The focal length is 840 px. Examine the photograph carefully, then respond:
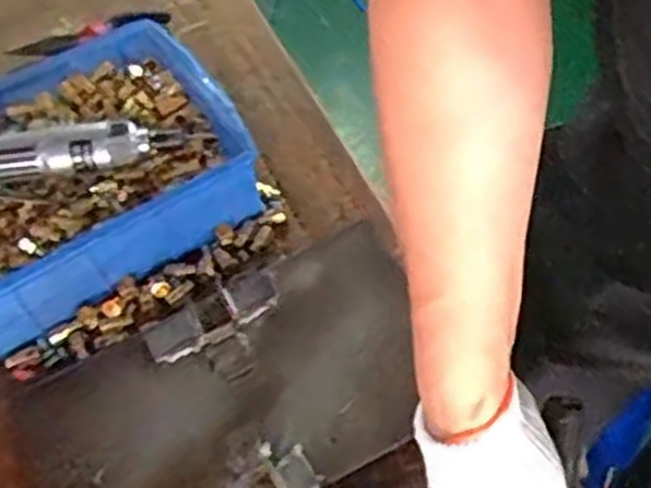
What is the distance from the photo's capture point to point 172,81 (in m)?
0.74

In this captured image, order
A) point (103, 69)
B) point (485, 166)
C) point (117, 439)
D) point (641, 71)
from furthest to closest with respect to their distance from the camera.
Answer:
point (103, 69) > point (117, 439) > point (485, 166) > point (641, 71)

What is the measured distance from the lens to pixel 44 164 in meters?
0.68

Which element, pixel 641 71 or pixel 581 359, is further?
pixel 581 359

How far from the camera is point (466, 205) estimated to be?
405 millimetres

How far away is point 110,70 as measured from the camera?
0.75 metres

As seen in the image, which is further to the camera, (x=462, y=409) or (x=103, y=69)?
(x=103, y=69)

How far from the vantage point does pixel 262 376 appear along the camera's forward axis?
2.059 ft

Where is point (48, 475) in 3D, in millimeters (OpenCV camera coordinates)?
(-183, 155, 619)

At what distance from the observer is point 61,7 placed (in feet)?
3.06

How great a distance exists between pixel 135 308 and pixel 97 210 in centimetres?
8.8

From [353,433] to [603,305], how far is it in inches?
8.00

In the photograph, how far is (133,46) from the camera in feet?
2.49

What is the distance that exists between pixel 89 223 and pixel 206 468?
229 mm

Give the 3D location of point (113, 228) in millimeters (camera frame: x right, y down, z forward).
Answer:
(-151, -13, 643)

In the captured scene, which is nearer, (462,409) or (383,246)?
(462,409)

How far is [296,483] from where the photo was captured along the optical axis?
58.0 cm

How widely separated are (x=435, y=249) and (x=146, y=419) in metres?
0.30

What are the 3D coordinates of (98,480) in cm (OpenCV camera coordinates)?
(-14.8, 15.7, 60.6)

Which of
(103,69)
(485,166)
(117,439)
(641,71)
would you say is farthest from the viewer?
(103,69)

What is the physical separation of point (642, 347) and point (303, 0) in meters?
1.51

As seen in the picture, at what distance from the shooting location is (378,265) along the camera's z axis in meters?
0.67

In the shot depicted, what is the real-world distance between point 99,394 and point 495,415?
1.090 ft
